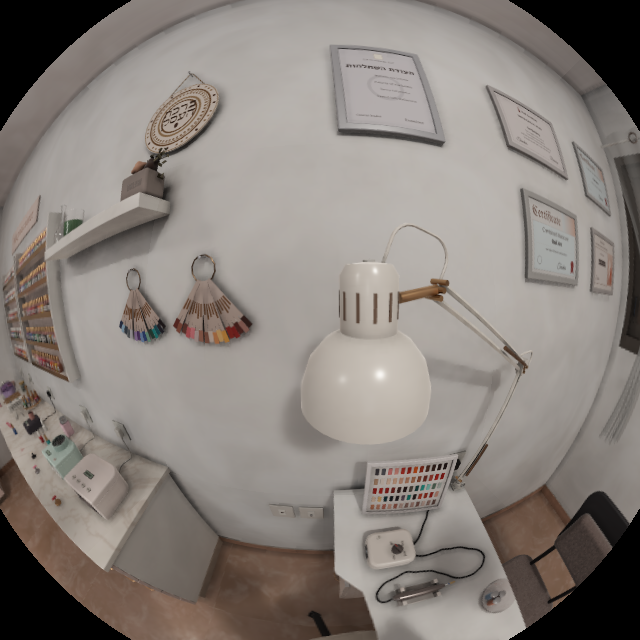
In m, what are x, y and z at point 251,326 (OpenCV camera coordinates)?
(-0.145, 0.014, 0.458)

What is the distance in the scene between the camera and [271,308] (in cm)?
44.8

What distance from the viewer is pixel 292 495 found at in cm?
60.2

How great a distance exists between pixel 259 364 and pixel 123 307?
0.44m

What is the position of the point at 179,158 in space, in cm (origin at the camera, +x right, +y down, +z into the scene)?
(-33.9, -39.0, 36.4)

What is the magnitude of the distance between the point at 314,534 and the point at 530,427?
104.3cm

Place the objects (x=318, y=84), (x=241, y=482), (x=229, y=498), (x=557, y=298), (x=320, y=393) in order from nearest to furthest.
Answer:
(x=320, y=393)
(x=318, y=84)
(x=557, y=298)
(x=241, y=482)
(x=229, y=498)

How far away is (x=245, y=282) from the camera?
43.6 centimetres

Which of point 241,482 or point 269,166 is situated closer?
point 269,166

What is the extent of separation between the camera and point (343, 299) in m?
0.23

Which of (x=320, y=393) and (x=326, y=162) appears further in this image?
(x=326, y=162)

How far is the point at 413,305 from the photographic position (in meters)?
0.44

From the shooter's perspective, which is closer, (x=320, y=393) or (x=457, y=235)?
(x=320, y=393)

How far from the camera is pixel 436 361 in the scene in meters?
0.47

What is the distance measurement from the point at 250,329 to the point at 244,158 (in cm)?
37.5

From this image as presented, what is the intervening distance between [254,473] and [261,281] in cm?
59.3

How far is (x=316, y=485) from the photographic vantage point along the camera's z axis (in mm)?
582

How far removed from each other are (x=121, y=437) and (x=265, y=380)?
761mm

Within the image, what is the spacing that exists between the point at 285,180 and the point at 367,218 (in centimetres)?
18.1

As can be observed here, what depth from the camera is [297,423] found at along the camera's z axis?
516 millimetres

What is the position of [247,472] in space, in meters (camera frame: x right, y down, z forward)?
(-0.233, 0.491, 0.578)

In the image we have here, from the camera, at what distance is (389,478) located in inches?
17.94

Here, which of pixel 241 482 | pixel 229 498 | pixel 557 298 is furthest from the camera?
pixel 229 498
